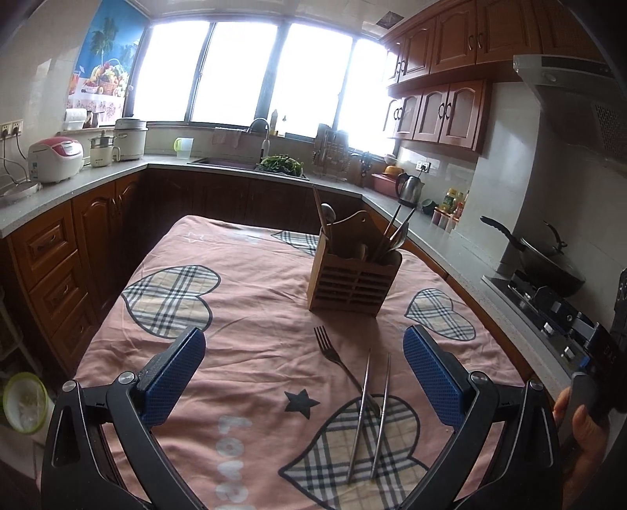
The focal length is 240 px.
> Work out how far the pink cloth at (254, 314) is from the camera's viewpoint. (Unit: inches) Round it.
It's 16 in away.
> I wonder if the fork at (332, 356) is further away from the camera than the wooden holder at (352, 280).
no
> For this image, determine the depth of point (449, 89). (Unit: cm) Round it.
96 cm from the camera.
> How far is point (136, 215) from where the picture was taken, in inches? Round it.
Somewhere near 50 in.
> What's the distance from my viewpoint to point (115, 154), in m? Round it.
That's 1.10 m.
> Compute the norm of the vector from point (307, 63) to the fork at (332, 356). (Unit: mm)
roughly 2318 mm
